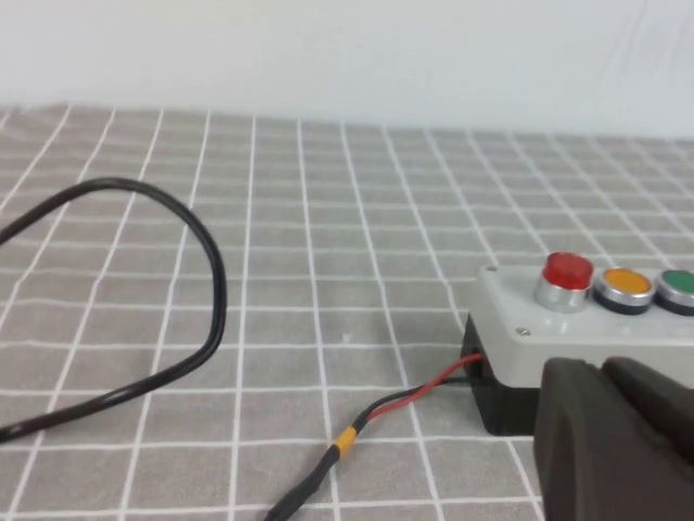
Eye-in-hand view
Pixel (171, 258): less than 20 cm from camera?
nope
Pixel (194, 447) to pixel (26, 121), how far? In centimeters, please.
roughly 50.8 cm
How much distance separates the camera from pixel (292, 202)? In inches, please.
roughly 22.6 in
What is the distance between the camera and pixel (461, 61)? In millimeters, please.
roughly 720 mm
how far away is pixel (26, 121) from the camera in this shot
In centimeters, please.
roughly 69.7 cm
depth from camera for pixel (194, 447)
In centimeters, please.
roughly 33.5 cm
